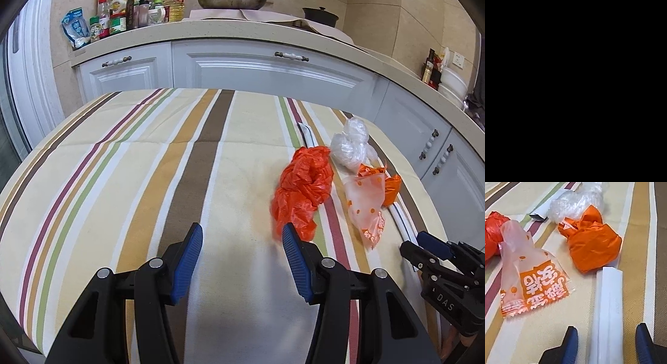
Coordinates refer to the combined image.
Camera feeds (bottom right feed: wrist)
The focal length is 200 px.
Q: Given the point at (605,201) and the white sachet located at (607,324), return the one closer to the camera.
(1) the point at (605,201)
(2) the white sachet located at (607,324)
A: (2)
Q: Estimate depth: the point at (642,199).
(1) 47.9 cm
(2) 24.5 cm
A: (2)
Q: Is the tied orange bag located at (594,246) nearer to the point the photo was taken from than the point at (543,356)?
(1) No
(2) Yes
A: (1)
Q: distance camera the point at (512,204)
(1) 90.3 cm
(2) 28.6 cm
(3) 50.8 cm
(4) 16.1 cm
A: (2)
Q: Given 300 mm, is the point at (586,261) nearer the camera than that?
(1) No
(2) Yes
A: (2)
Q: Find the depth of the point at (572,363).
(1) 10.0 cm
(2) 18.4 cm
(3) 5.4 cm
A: (1)
